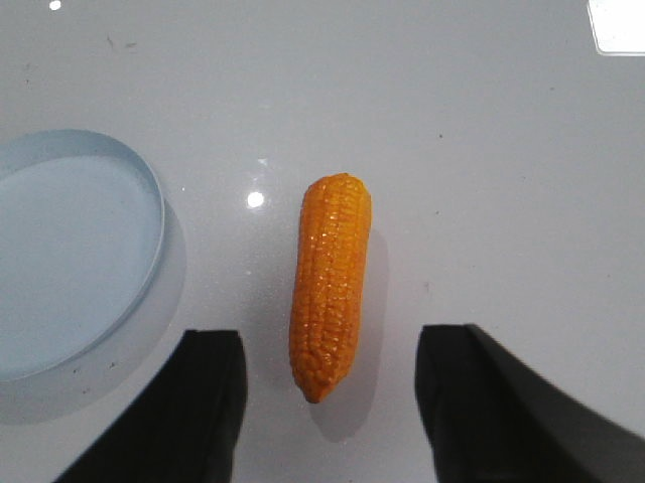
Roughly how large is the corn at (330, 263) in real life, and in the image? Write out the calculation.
Real size ≈ 13.3 cm
Endpoints: (318, 401), (339, 174)
Size in the image = √((339 - 318)² + (401 - 174)²) = 228 px
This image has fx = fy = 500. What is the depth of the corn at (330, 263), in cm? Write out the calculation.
Distance = focal length · real size / size in the image = 500 · 13.3 / 228 = 29.2 cm
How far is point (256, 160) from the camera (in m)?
0.370
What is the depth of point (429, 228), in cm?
33.2
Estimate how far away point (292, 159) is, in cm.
36.8
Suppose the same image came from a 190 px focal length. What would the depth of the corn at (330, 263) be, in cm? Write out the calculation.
Distance = focal length · real size / size in the image = 190 · 13.3 / 228 = 11.1 cm
